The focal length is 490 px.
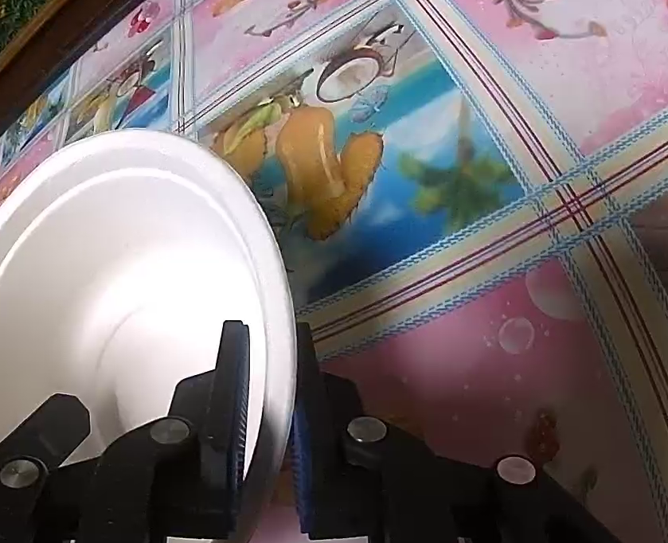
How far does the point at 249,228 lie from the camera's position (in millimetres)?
108

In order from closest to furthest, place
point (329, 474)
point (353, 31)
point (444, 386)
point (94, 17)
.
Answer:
point (329, 474) < point (444, 386) < point (353, 31) < point (94, 17)

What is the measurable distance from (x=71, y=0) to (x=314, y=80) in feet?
3.36

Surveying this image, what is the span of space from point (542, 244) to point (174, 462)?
0.349 ft

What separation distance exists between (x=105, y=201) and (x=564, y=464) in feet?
0.51

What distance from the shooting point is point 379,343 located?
0.14 meters

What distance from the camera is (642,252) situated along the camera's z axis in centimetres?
11.1

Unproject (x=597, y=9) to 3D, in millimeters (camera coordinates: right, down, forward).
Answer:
(103, -92, 145)

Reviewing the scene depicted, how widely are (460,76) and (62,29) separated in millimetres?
1129

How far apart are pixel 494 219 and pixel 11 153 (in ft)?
1.60

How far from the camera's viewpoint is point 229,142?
0.22m

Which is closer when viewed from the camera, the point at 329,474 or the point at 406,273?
the point at 329,474

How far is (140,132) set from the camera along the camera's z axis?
0.434 ft

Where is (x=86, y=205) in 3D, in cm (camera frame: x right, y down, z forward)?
(-8.4, -2.1, 15.0)

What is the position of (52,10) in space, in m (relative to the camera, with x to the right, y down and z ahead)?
(-0.635, -0.591, 0.870)

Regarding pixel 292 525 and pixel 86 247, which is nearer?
pixel 292 525

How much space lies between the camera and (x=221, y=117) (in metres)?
0.23

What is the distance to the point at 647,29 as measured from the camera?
131 millimetres

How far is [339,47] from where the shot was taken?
20.8 cm

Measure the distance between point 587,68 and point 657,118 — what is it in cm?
3.2

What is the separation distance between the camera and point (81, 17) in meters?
0.91

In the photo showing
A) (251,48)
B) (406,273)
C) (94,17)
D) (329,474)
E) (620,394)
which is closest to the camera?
(329,474)
